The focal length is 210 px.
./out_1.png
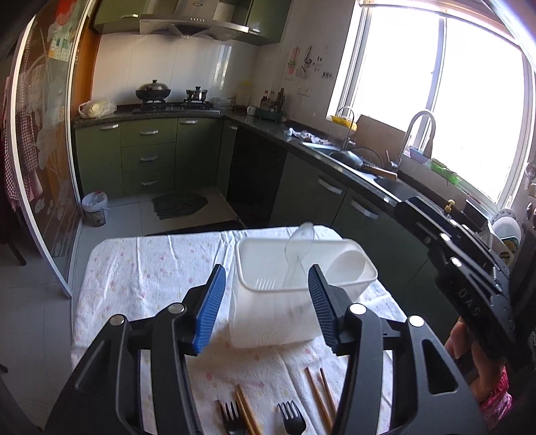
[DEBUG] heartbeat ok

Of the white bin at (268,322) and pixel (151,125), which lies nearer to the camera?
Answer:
The white bin at (268,322).
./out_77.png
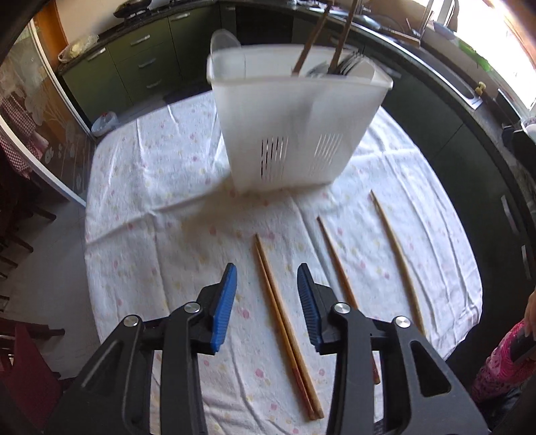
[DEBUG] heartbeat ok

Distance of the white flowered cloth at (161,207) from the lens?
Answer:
24.1 cm.
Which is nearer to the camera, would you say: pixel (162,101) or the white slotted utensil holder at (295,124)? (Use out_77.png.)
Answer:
The white slotted utensil holder at (295,124).
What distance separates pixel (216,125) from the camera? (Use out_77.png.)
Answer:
29.8 cm.
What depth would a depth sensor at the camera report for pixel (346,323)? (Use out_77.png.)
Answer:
6.5 cm.
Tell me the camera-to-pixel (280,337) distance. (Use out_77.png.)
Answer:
18.9 cm.
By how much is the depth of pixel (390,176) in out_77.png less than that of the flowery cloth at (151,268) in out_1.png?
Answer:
4.7 cm.
